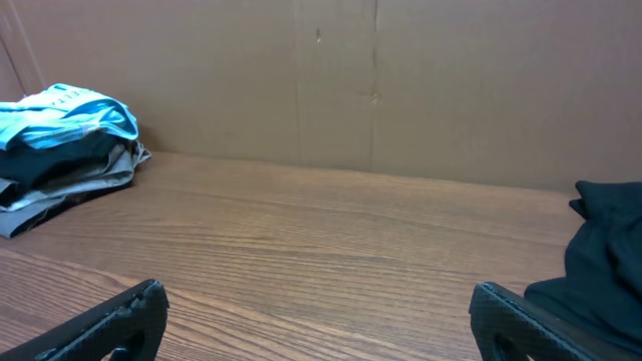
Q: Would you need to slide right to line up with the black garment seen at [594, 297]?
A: yep
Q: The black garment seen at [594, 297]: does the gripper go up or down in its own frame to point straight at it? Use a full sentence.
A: For pointing at the black garment seen at [594, 297], the required vertical shift in gripper coordinates is down.
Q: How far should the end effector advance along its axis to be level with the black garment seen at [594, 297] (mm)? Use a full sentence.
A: The approach depth from the fingertips to the black garment seen at [594, 297] is about 175 millimeters.
